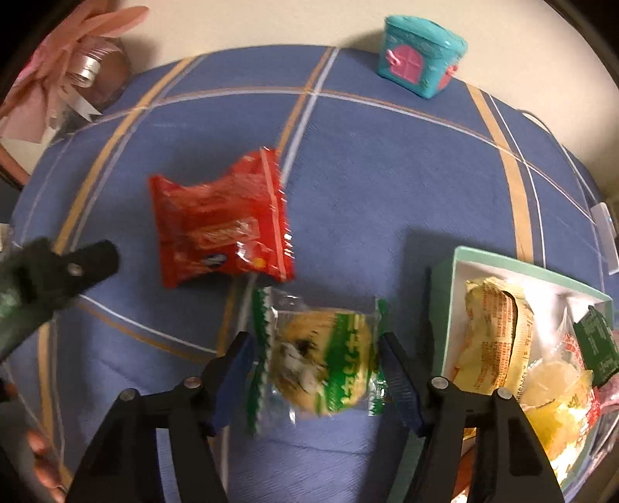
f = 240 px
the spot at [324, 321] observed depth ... 10.2 cm
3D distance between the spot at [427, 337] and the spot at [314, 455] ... 9.5 cm
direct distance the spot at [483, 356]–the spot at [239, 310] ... 13.4 cm
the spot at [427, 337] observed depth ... 12.4 cm
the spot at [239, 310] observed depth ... 12.7 cm
